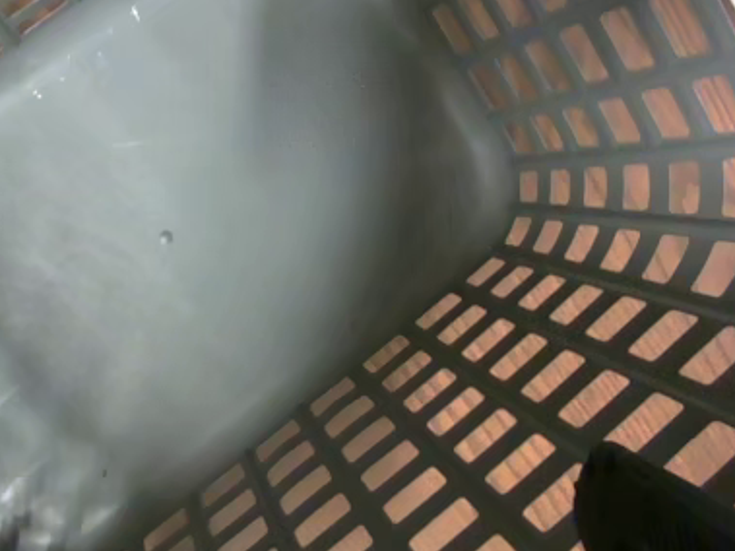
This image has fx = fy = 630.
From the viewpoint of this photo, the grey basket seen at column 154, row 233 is 32.2 centimeters away.
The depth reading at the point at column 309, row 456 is 31.8 centimeters.
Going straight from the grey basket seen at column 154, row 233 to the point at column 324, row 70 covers 12.8 centimeters.
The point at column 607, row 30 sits 26.8 centimeters from the camera.
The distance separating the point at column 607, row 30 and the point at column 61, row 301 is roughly 28.4 centimeters.
